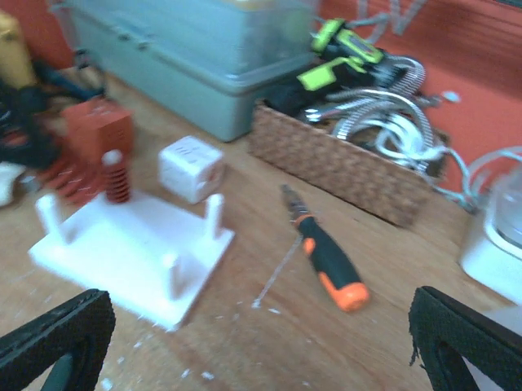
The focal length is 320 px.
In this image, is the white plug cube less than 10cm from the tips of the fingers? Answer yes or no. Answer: no
